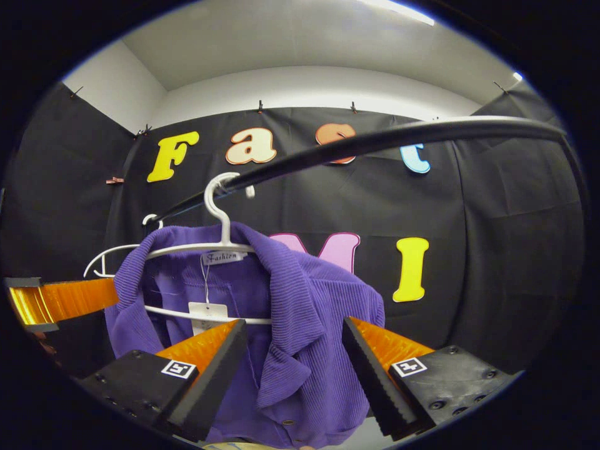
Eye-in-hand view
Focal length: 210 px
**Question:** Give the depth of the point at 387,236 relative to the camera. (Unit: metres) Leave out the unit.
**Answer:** 0.718

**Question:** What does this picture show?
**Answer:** A gripper's two jaws are in front of a purple corduroy garment on a white hanger, with a black rail and a black backdrop with colorful letters behind it.

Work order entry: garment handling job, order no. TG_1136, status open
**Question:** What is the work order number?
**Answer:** The work order number is TG_1136.

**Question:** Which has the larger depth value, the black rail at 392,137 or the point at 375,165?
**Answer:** point at 375,165

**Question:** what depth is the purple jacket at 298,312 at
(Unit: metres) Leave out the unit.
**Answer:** 0.178

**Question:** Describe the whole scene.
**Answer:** A fisheye view shows a purple ribbed garment on a white hanger near a curved black rail, with black and orange gripper jaws in the foreground. Behind it, black fabric covers the walls and carries large colorful letters. Above the fabric are a pale wall and ceiling with lights.

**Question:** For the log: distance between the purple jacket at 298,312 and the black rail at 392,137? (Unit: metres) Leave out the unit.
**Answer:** 0.187

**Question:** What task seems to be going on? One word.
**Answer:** Hanging

